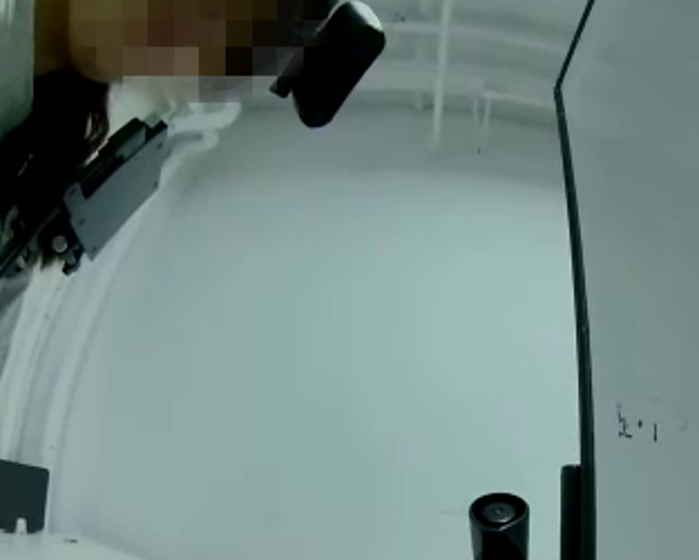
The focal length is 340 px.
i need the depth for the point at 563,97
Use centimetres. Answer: 44.6 centimetres
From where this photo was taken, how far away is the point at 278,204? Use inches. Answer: 80.5 inches
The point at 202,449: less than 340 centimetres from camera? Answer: yes
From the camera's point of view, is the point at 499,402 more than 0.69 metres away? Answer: yes
